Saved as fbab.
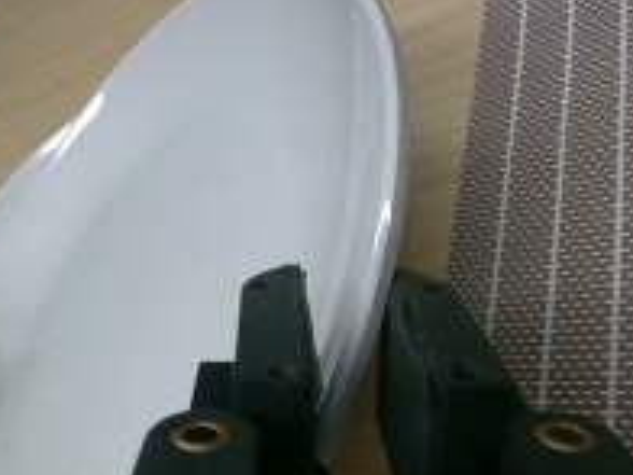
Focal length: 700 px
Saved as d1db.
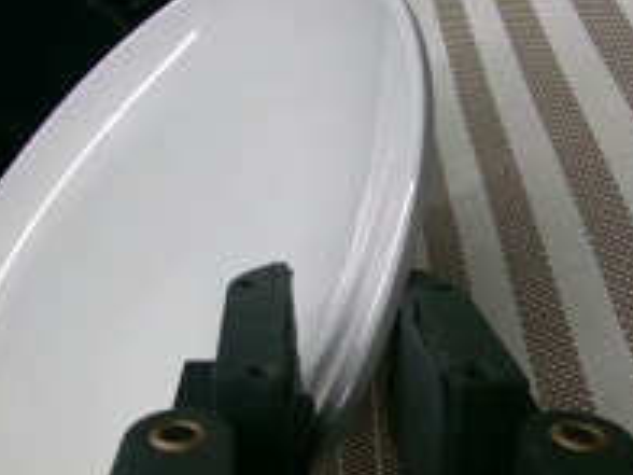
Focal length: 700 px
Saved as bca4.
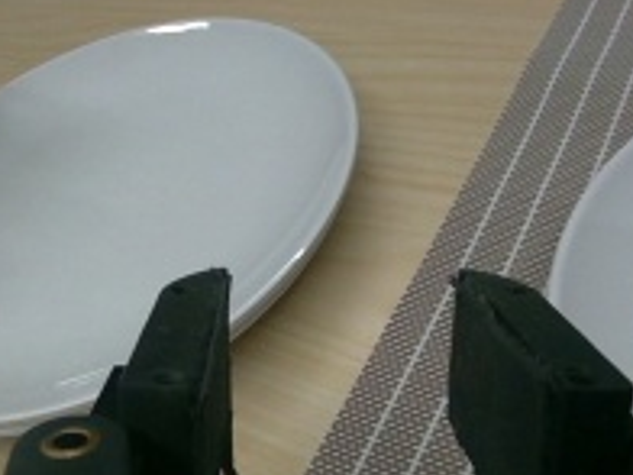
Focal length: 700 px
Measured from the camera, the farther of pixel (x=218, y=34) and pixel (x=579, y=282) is pixel (x=218, y=34).
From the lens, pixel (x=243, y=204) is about 0.259 m away.
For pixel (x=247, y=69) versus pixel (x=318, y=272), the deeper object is pixel (x=247, y=69).
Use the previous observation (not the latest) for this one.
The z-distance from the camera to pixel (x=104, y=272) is 0.221 m.
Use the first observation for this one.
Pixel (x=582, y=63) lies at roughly 0.179 m from the camera.
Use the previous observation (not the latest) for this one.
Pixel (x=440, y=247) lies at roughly 0.225 m from the camera.
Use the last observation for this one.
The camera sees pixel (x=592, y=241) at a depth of 0.192 m.
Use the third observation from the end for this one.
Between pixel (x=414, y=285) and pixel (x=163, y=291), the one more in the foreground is pixel (x=414, y=285).
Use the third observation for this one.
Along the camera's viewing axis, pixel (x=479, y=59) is 0.289 m out.
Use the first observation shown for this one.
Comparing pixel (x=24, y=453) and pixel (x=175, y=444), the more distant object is pixel (x=24, y=453).
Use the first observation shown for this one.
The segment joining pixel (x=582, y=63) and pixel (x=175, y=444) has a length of 0.150 m.
